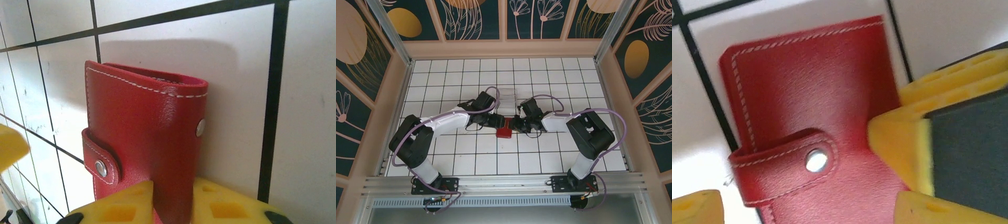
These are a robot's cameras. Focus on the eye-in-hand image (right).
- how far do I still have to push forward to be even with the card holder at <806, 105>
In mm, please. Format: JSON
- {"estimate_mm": 46}
